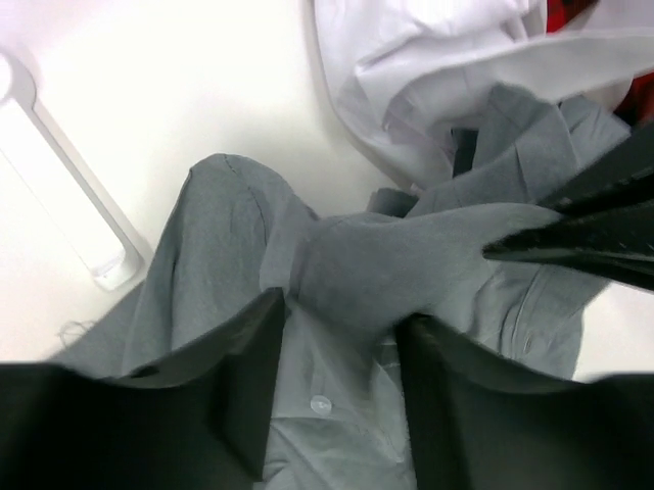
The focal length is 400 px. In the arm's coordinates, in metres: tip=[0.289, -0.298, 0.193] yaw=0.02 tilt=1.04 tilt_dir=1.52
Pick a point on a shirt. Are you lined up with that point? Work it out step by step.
Shirt: pixel (369, 265)
Going straight down, the gripper lands at: (334, 296)
Offset right in the picture ≈ 0.008 m
Offset up in the picture ≈ 0.009 m
Picture right, in the arm's axes = (cos(yaw), sin(yaw)) = (cos(0.02), sin(0.02)) = (1.000, 0.020)
Picture up, in the arm's axes = (-sin(yaw), cos(yaw)) = (-0.020, 1.000)
Move = offset right · picture right + offset up · picture up = 0.008 · (1.000, 0.020) + 0.009 · (-0.020, 1.000) = (0.008, 0.009) m
Target = tip + move = (0.289, -0.298) + (0.008, 0.009) = (0.297, -0.289) m
Distance to move = √(0.008² + 0.009²) = 0.012 m
Lined up (within 0.02 m)? 0.012 < 0.02, so yes
